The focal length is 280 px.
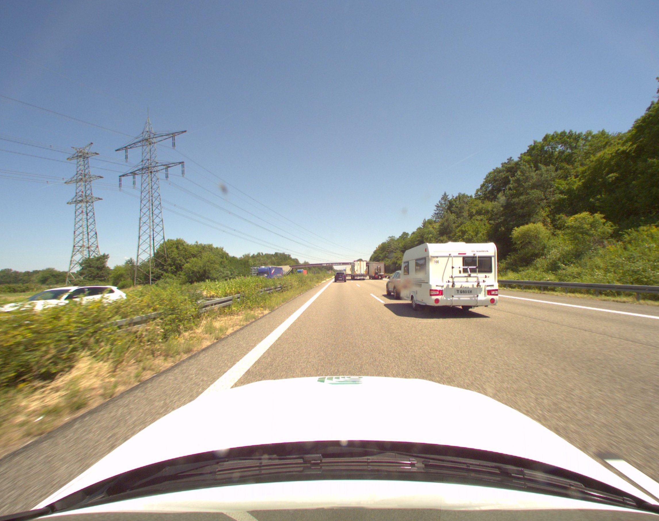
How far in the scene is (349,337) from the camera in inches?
254

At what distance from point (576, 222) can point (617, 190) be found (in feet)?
35.6

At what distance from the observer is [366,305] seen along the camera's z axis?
12.8m

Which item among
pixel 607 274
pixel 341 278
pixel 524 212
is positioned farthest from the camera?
pixel 341 278

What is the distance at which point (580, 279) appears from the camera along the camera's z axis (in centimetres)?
1731

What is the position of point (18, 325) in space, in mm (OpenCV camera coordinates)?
(-3862, 797, 3543)

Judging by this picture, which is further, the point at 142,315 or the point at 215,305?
the point at 215,305

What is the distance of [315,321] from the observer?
8.90 m

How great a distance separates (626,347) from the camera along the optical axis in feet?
16.9

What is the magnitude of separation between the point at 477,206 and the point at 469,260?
154 ft

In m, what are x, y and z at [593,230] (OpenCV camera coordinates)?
(18.88, -2.11, 19.58)

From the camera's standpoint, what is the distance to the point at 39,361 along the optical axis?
370 cm

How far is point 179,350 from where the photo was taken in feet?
17.7

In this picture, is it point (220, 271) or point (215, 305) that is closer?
point (215, 305)

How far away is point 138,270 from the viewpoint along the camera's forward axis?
72.7 metres

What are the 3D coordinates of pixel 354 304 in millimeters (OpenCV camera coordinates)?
(1191, 2095, 13258)

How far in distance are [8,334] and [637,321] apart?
13.2m

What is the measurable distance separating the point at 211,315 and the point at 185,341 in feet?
8.53

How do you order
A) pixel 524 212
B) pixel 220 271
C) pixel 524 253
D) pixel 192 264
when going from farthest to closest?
1. pixel 220 271
2. pixel 192 264
3. pixel 524 212
4. pixel 524 253

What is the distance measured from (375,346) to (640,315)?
9914mm

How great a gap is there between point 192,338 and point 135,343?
1.17m

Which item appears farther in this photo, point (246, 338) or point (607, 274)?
point (607, 274)

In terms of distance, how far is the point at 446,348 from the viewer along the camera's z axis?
17.6 feet
